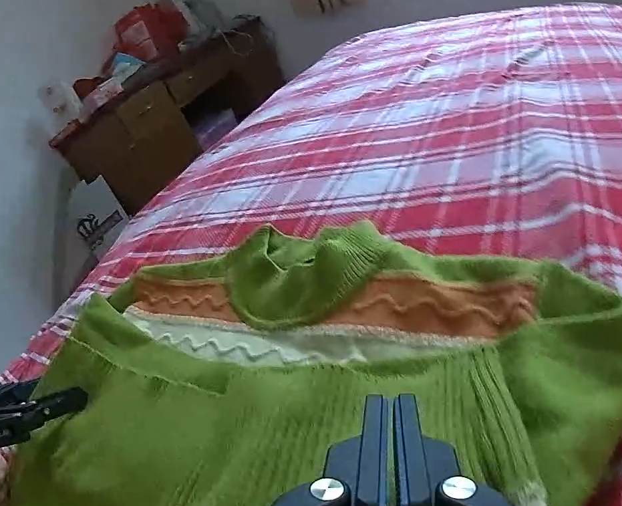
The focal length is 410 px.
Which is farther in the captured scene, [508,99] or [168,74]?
[168,74]

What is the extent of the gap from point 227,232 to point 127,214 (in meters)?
1.628

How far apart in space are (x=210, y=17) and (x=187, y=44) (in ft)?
1.044

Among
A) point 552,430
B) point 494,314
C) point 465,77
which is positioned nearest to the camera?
point 552,430

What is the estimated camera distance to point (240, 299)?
1.031 feet

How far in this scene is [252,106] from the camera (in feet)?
6.938

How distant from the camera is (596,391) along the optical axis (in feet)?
0.411

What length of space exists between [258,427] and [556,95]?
434 millimetres

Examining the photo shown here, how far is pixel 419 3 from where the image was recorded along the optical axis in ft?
5.580

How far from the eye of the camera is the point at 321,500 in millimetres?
71

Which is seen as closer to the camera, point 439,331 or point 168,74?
point 439,331

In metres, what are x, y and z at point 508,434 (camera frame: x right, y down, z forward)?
(0.068, 0.063, 0.122)

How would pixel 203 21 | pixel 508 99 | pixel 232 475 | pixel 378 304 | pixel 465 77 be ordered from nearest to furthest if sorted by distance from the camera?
pixel 232 475
pixel 378 304
pixel 508 99
pixel 465 77
pixel 203 21

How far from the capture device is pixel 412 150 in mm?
396

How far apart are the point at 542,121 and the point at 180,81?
174.8cm

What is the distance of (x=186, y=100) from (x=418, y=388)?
6.177 feet

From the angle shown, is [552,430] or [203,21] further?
[203,21]

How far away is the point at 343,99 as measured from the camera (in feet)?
2.084

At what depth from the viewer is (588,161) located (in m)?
0.263

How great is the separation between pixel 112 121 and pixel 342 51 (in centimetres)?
98.8

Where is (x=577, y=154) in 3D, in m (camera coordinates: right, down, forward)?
(0.208, -0.086, 0.274)

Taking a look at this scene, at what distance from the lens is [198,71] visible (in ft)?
5.884

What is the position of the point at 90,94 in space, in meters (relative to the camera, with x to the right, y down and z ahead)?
(-1.018, -0.727, 1.572)
